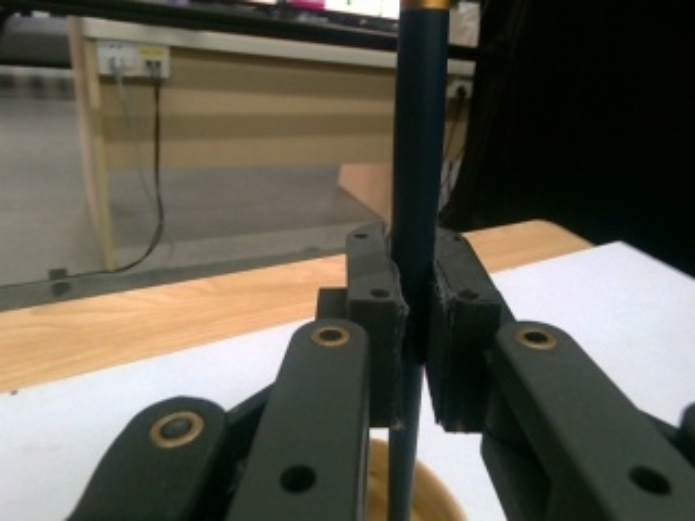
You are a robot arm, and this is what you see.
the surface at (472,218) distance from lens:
1494 mm.
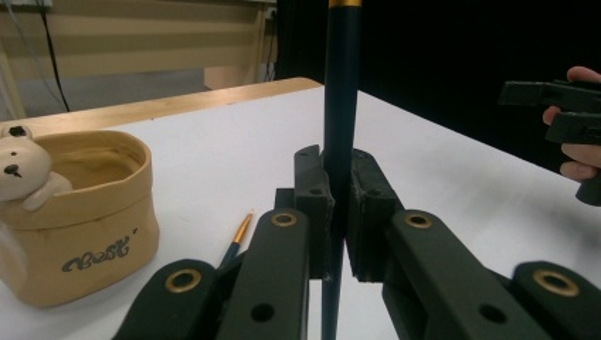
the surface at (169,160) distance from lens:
313 mm.
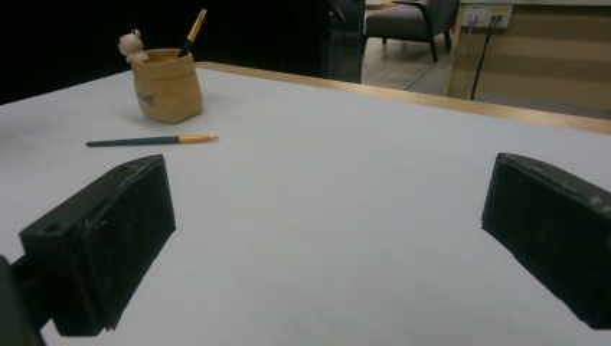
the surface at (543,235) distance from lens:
75 mm.
